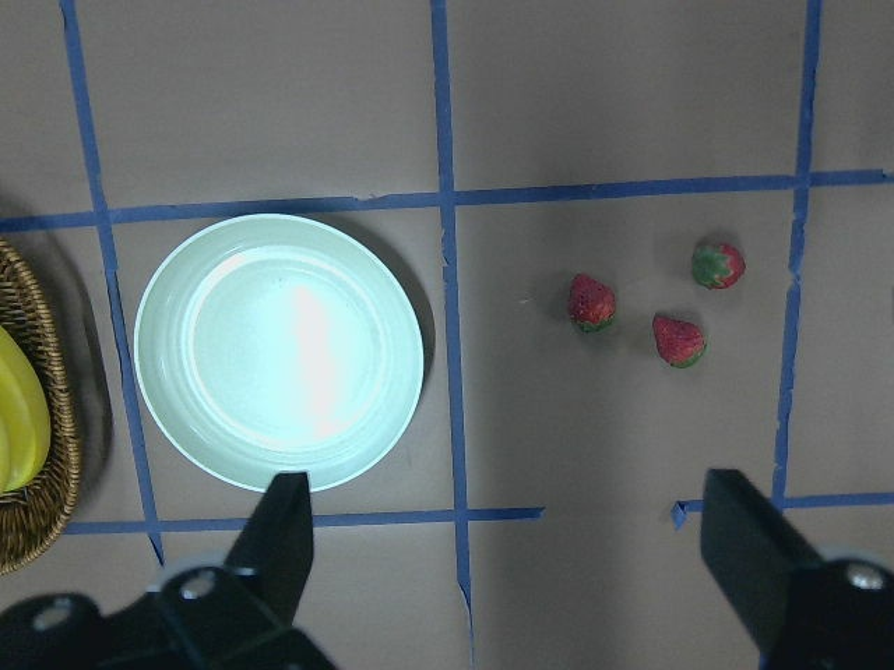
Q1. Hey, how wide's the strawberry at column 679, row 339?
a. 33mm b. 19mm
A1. a

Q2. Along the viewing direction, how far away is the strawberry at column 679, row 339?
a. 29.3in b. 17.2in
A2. b

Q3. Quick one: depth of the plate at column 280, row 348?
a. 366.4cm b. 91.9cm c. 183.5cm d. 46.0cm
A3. d

